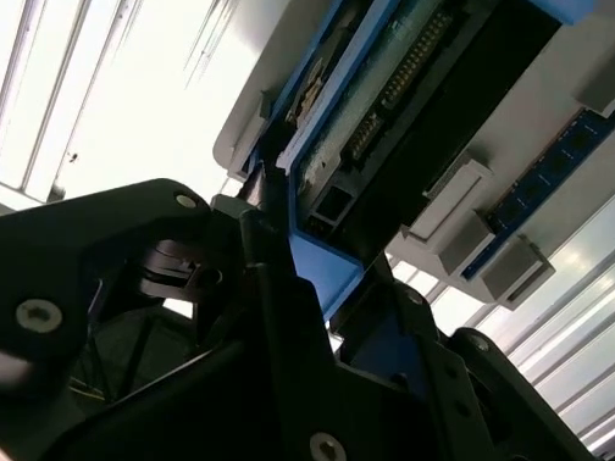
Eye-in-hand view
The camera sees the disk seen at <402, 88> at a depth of 11.0 cm.
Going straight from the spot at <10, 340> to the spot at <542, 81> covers 26.3 cm.
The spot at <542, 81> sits 25.1 cm from the camera.
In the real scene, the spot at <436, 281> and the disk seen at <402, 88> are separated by 23.1 cm, point to point.
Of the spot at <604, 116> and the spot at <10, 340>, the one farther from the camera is the spot at <604, 116>.
